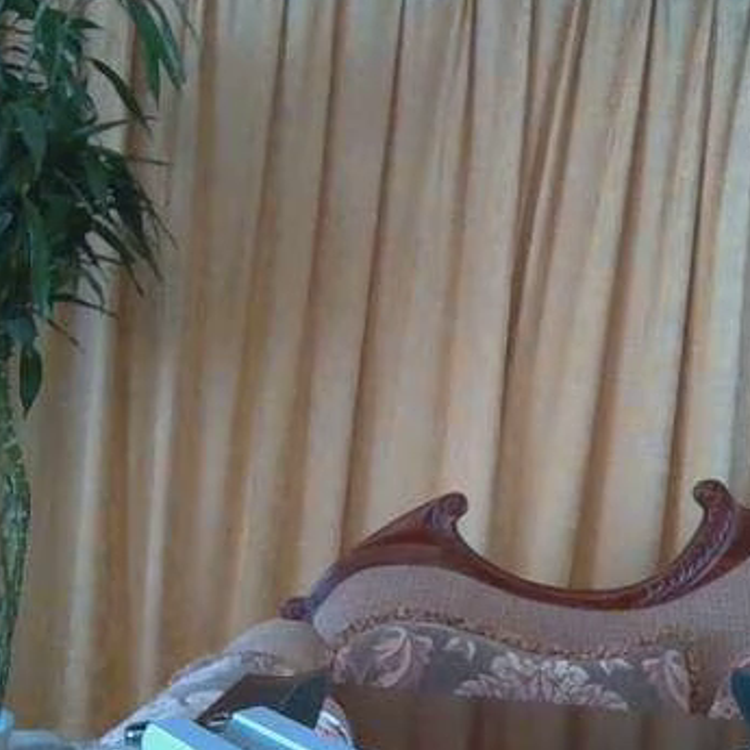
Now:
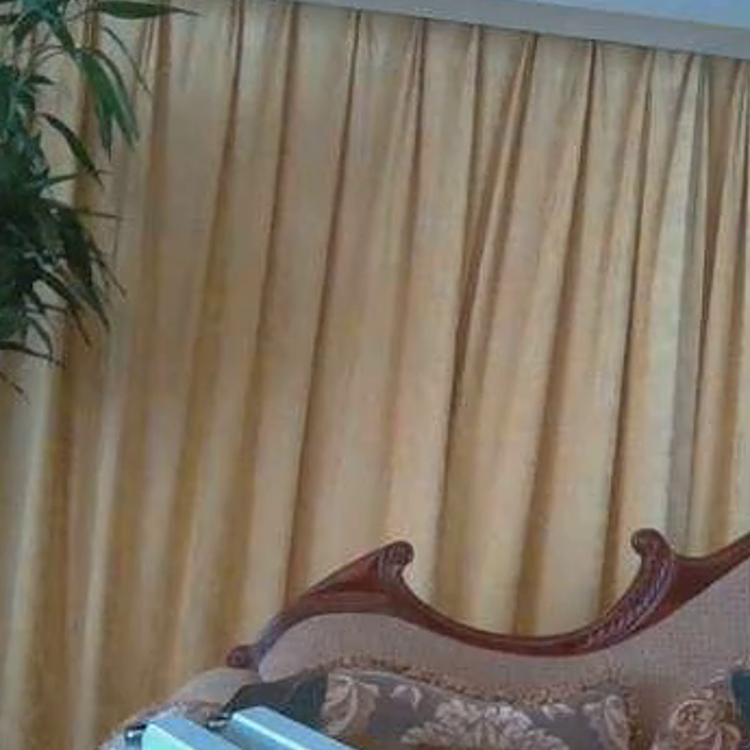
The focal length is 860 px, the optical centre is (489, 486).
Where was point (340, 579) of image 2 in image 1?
[393, 531]
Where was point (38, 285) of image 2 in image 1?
[90, 236]
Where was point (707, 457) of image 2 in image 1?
out of view
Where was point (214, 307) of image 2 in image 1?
[266, 257]
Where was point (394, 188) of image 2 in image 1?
[447, 129]
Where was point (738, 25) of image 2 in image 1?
out of view
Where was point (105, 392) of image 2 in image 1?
[160, 345]
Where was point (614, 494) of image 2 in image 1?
[675, 444]
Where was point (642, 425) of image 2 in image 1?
[705, 373]
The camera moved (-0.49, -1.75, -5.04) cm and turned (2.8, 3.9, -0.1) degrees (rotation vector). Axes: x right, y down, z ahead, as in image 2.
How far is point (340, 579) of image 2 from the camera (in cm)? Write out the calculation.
In image 1: (393, 531)
Lens distortion: small
Without the rotation = (393, 531) rotated by (-2.8, -3.9, 0.1) degrees = (333, 574)
Shift in x = 333 - 340 = -7 px, too small to triangulate
Depth by eye: about 187.5 cm
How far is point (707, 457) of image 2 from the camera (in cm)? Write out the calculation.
In image 1: out of view, so can't triangulate
Depth by eye: about 251.1 cm
